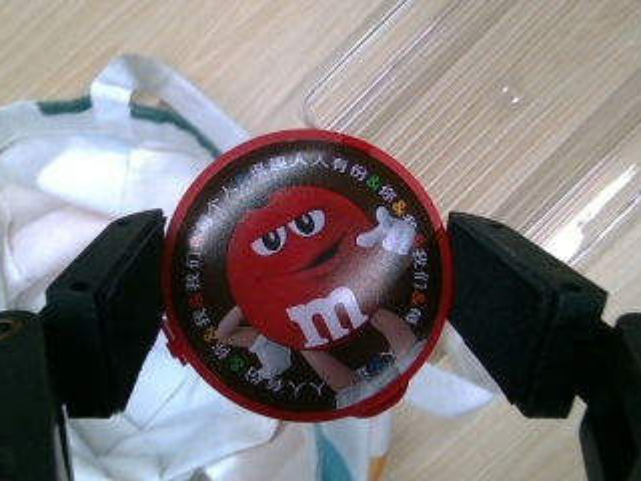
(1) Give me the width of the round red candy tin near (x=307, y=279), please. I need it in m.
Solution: 0.058
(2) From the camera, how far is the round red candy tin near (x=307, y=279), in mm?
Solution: 85
